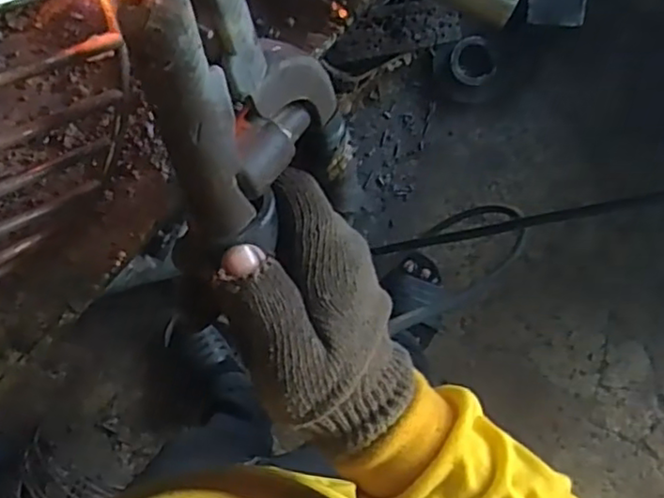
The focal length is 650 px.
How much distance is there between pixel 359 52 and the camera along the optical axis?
0.99 meters

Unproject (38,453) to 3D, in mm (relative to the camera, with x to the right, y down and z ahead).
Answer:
(-538, 375, 1181)

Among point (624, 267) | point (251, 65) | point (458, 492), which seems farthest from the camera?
point (624, 267)

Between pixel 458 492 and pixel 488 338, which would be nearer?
pixel 458 492

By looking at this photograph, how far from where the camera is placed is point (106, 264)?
12.70 inches

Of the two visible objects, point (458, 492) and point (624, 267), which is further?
point (624, 267)

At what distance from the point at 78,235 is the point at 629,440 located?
118.8 cm

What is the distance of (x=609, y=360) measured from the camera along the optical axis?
3.980 ft

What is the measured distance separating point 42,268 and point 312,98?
168 mm

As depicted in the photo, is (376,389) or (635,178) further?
(635,178)

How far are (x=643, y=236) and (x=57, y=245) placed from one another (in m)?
1.12

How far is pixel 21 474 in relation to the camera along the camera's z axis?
1171mm

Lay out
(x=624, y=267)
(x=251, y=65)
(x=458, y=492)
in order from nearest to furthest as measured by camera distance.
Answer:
1. (x=251, y=65)
2. (x=458, y=492)
3. (x=624, y=267)

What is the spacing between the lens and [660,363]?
121.3cm

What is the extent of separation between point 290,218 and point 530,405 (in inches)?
42.40

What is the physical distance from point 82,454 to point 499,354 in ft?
2.71

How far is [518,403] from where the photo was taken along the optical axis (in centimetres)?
123.3

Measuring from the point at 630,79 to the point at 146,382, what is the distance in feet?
3.50

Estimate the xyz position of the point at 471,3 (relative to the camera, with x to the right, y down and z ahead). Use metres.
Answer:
(0.065, -0.114, 0.301)

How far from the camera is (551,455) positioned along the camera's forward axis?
1215 mm

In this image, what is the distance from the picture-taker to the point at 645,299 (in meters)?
1.20

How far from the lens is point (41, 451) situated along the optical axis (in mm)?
1182

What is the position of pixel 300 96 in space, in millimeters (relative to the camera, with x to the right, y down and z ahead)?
(-12, -58, 245)
